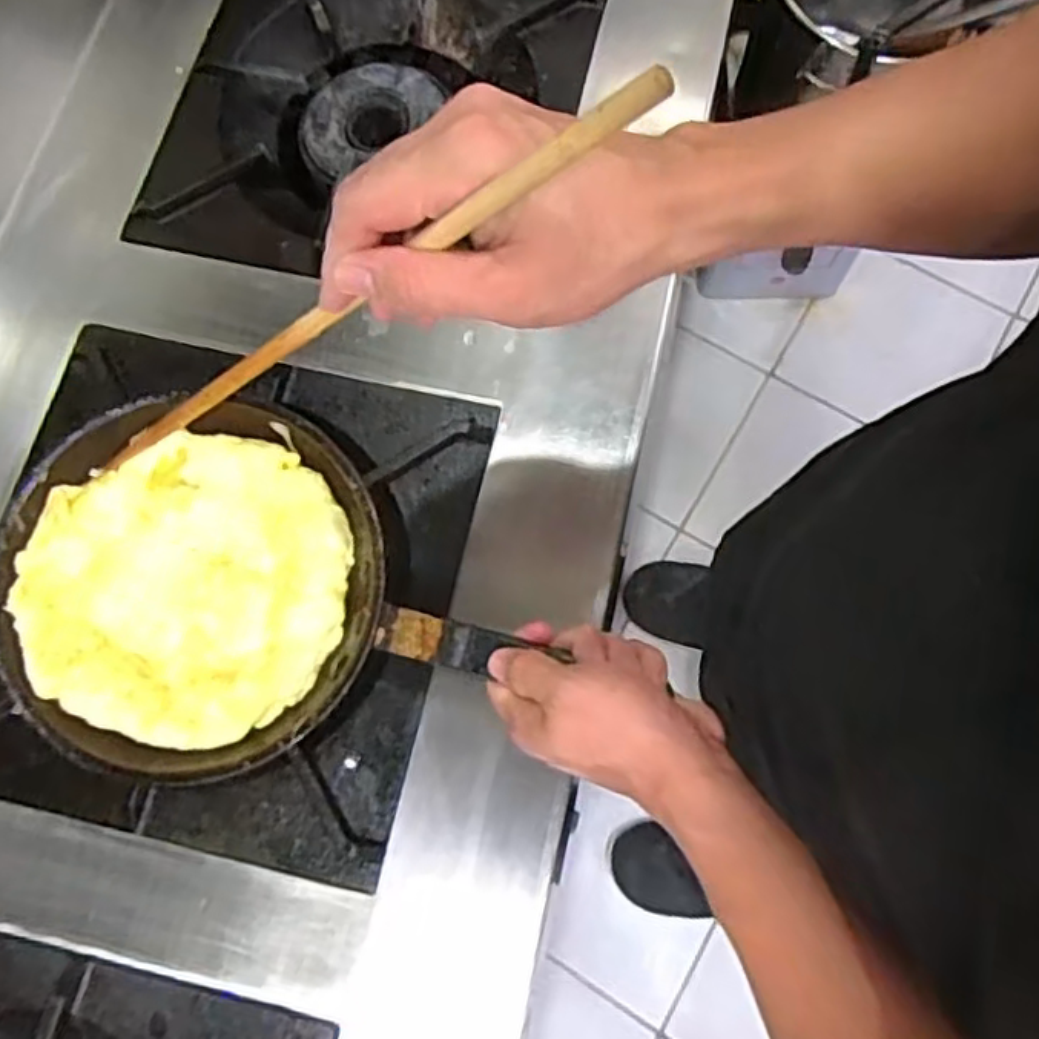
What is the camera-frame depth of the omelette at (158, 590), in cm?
51.8
